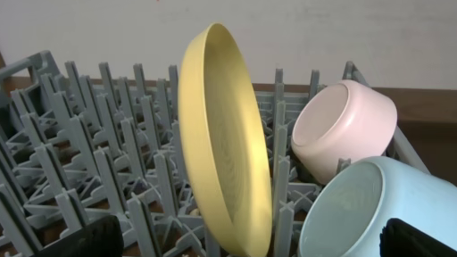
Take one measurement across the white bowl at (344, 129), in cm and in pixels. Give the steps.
True span ≈ 10.8 cm
Edge pixels: (295, 152), (391, 101)
Span in the image = √((391 - 295)² + (152 - 101)²) = 109 px
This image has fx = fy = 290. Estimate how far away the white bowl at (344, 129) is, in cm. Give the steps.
Distance = focal length × true span / span in the image = 290 × 10.8 / 109 = 28.7 cm
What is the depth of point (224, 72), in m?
0.25
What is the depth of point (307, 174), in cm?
33.4
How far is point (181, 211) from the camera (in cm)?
29.1
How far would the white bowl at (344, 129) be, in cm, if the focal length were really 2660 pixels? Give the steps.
Distance = focal length × true span / span in the image = 2660 × 10.8 / 109 = 263.6 cm
